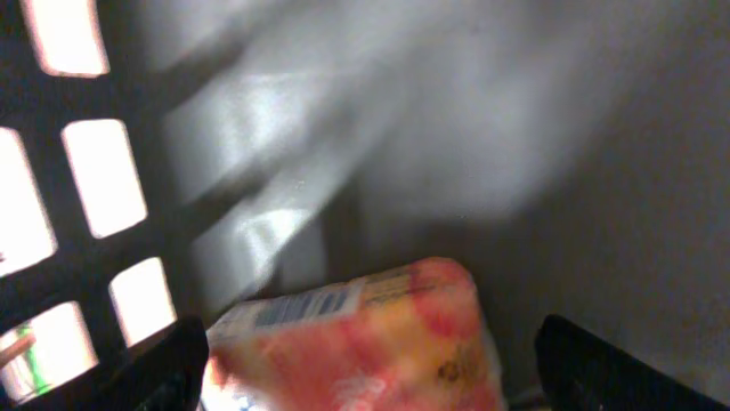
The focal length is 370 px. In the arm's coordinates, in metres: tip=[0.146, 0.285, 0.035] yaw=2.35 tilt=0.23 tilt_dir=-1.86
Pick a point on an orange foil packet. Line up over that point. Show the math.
Orange foil packet: pixel (371, 344)
Where the gripper would land: (363, 337)
Gap right in the image ≈ 0.003 m
Gap up in the image ≈ 0.004 m
Image right, in the arm's axes = (cos(yaw), sin(yaw)) = (cos(2.35), sin(2.35)) = (-0.703, 0.711)
Image up, in the arm's axes = (-sin(yaw), cos(yaw)) = (-0.711, -0.703)
Move = gap right × image right + gap up × image up = 0.003 × (-0.703, 0.711) + 0.004 × (-0.711, -0.703) = (-0.005, -0.001) m
Goal = tip + move = (0.146, 0.285) + (-0.005, -0.001) = (0.141, 0.284) m
Distance to move = √((-0.005)² + (-0.001)²) = 0.005 m
Lined up before the move (within 0.02 m)? 0.005 < 0.02, so yes
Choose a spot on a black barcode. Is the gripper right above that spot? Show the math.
Black barcode: pixel (313, 304)
Where the gripper would land: (363, 337)
Gap right in the image ≈ -0.013 m
Gap up in the image ≈ 0.006 m
Image right, in the arm's axes = (cos(yaw), sin(yaw)) = (cos(2.35), sin(2.35)) = (-0.703, 0.711)
Image up, in the arm's axes = (-sin(yaw), cos(yaw)) = (-0.711, -0.703)
Move = gap right × image right + gap up × image up = -0.013 × (-0.703, 0.711) + 0.006 × (-0.711, -0.703) = (0.005, -0.013) m
Goal = tip + move = (0.146, 0.285) + (0.005, -0.013) = (0.151, 0.272) m
Distance to move = √(0.005² + (-0.013)²) = 0.014 m
Lined up (within 0.02 m)? 0.014 < 0.02, so yes
